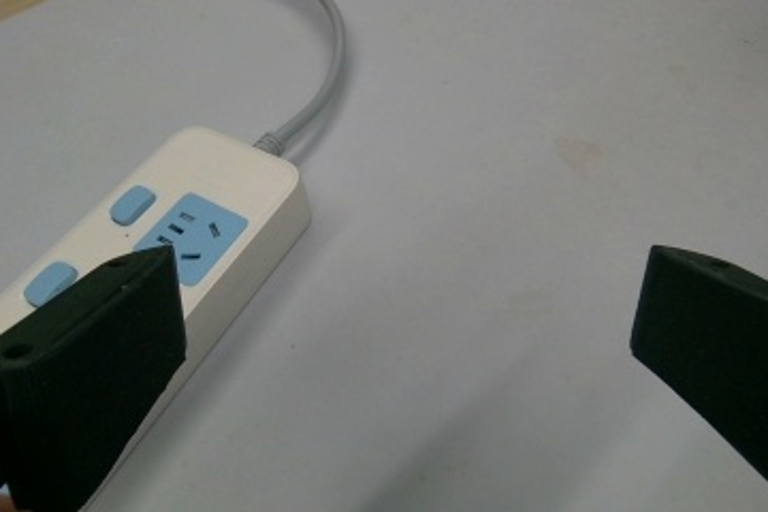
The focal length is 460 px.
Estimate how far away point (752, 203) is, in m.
0.20
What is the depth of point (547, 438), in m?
0.16
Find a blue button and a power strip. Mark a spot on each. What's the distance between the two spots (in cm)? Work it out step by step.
Blue button: at (129, 208), depth ~ 18.4 cm
Power strip: at (212, 199), depth ~ 18.6 cm
Gap in the image plane ~ 3.3 cm
Depth gap = 18.6 - 18.4 = 0.2 cm
Distance = sqrt(gap in the image plane**2 + depth gap**2) = sqrt(3.3**2 + 0.2**2) = 3.3 cm
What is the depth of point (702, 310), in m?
0.08
